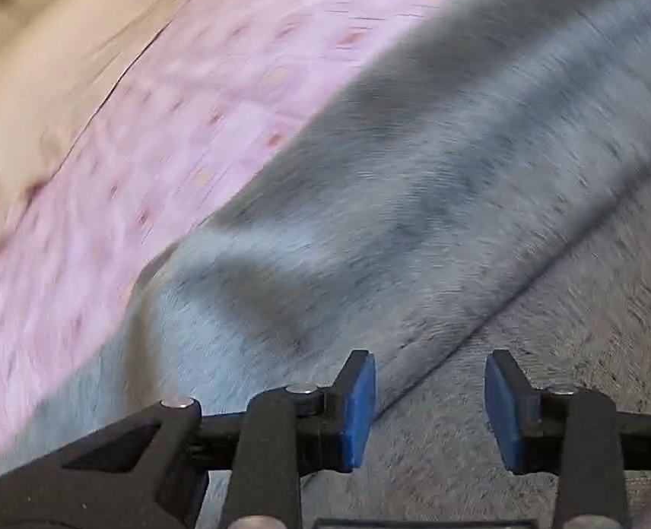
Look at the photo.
Point 26,261 lies at roughly 50.6 centimetres from the camera.
The real-world distance between point 487,299 and point 26,261 is approximately 47.0 centimetres.
Looking through the camera, point 487,299 is about 19.4 centimetres away.
